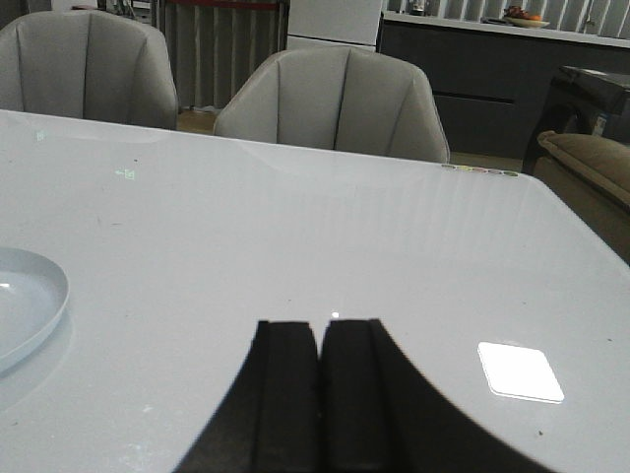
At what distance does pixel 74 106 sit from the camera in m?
1.176

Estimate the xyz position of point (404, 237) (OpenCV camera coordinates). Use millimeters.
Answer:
(114, 16, 600)

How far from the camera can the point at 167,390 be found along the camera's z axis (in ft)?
1.110

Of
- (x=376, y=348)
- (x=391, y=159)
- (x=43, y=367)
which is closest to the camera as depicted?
(x=376, y=348)

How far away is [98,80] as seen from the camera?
1.158m

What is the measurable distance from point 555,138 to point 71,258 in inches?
62.20

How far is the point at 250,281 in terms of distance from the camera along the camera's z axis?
475 mm

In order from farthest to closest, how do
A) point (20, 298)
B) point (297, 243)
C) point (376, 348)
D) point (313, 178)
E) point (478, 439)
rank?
point (313, 178)
point (297, 243)
point (20, 298)
point (376, 348)
point (478, 439)

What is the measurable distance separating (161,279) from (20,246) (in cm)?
15.2

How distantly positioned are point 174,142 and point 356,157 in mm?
323

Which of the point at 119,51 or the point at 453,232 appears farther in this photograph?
the point at 119,51

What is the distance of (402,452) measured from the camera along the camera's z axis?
0.069m

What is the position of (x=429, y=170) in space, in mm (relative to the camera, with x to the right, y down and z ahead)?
(208, -96, 858)

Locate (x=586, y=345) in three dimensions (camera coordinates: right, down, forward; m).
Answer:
(0.247, 0.108, 0.441)

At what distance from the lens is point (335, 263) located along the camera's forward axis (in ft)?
1.716

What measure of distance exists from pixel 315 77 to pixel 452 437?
1.033 meters

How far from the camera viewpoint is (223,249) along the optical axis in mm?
525

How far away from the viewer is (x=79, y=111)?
1.182 metres

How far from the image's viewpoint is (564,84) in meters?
2.055

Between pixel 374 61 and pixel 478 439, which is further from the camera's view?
pixel 374 61

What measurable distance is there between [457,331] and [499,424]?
0.103m

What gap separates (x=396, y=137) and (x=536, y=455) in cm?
75.2

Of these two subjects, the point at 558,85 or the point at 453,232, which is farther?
the point at 558,85
